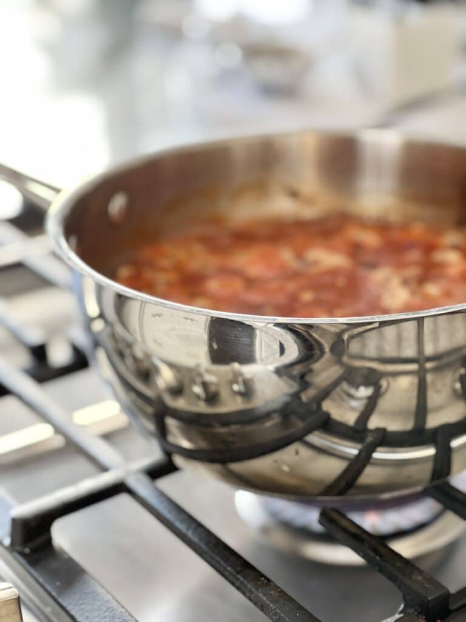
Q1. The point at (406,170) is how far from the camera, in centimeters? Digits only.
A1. 94.2

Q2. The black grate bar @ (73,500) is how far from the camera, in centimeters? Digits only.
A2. 78.8

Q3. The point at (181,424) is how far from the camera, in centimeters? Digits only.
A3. 75.7

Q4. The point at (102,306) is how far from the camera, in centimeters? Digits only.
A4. 75.2

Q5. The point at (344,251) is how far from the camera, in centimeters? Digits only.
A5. 94.2

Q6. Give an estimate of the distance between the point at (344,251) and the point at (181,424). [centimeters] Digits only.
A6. 23.6

